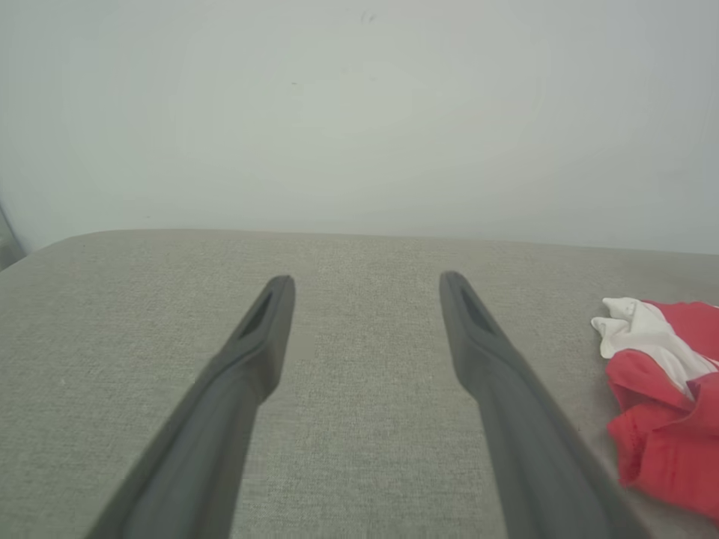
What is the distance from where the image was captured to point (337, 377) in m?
0.26

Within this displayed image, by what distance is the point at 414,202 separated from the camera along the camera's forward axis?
2.049ft

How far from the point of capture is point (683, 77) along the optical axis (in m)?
0.50

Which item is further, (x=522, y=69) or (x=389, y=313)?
(x=522, y=69)

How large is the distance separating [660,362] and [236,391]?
27.7cm

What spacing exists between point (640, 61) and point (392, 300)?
54.0cm

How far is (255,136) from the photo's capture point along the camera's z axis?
0.58 m

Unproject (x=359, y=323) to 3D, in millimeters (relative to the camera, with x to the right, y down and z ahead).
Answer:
(0, 45, 308)

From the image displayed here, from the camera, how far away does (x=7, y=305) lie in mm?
340

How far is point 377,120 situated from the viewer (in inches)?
21.96

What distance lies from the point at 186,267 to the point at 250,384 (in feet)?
1.14

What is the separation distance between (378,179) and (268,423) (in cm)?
45.7

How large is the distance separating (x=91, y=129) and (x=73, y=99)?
4.9 centimetres

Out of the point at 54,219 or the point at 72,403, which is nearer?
the point at 72,403

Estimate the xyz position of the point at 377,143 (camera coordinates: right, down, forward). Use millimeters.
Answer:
(29, -202, 576)

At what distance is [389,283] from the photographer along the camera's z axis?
361mm

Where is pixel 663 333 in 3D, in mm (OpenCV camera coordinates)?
(230, 49, 258)

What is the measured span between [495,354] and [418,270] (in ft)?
1.02

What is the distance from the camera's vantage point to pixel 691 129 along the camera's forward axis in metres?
0.54

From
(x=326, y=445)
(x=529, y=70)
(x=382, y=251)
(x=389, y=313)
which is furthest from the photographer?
(x=529, y=70)

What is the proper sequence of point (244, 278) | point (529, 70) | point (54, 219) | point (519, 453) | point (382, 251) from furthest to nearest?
point (54, 219), point (529, 70), point (382, 251), point (244, 278), point (519, 453)

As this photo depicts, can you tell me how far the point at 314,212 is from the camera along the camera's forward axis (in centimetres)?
64.3

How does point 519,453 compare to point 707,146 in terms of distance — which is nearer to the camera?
point 519,453
